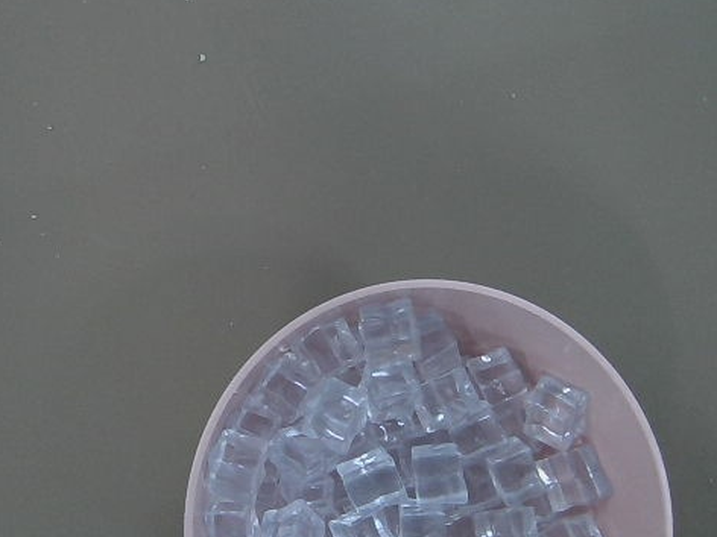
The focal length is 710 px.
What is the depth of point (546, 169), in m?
0.40
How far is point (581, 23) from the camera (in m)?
0.41
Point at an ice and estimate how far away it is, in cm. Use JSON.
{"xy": [556, 404], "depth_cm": 31.9}
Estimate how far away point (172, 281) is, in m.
0.38
